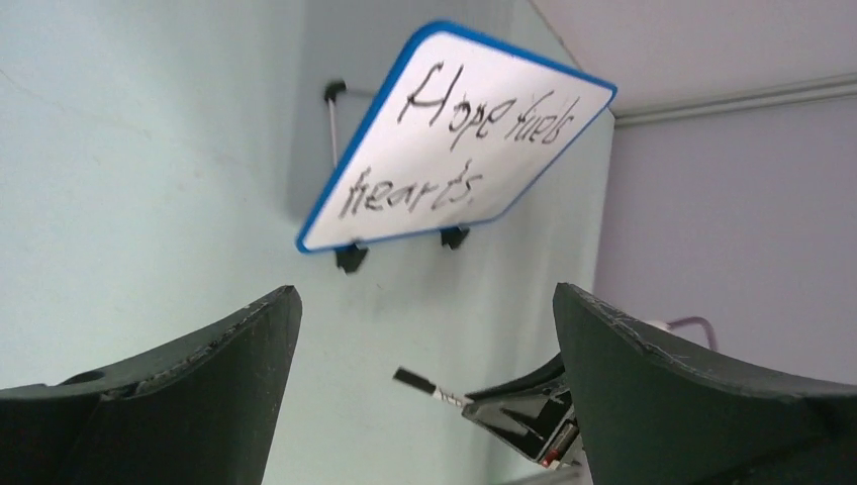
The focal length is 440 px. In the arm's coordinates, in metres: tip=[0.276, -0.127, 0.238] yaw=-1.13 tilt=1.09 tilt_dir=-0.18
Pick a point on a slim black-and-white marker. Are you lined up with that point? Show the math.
Slim black-and-white marker: pixel (402, 376)
Spot straight below the gripper: (183, 256)
Offset right in the image ≈ 0.189 m
Offset up in the image ≈ -0.134 m
Image right, in the arm's axes = (cos(yaw), sin(yaw)) = (cos(-1.13), sin(-1.13)) = (0.427, -0.904)
Image up, in the arm's axes = (-sin(yaw), cos(yaw)) = (0.904, 0.427)
Move = offset right * image right + offset up * image up = 0.189 * (0.427, -0.904) + (-0.134) * (0.904, 0.427) = (-0.040, -0.228) m
New position = tip + move = (0.276, -0.127) + (-0.040, -0.228) = (0.236, -0.355) m
Distance to move = sqrt((-0.040)^2 + (-0.228)^2) = 0.231 m
Lined up (within 0.02 m)? 0.231 >= 0.02, so no
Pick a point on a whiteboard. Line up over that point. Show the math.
Whiteboard: pixel (480, 110)
Spot straight below the gripper: (183, 256)
Offset right in the image ≈ 0.165 m
Offset up in the image ≈ 0.107 m
Image right, in the arm's axes = (cos(yaw), sin(yaw)) = (cos(-1.13), sin(-1.13)) = (0.427, -0.904)
Image up, in the arm's axes = (-sin(yaw), cos(yaw)) = (0.904, 0.427)
Move = offset right * image right + offset up * image up = 0.165 * (0.427, -0.904) + 0.107 * (0.904, 0.427) = (0.167, -0.103) m
New position = tip + move = (0.276, -0.127) + (0.167, -0.103) = (0.443, -0.230) m
Distance to move = sqrt(0.167^2 + (-0.103)^2) = 0.196 m
Lined up before moving (within 0.02 m)? 0.196 >= 0.02, so no
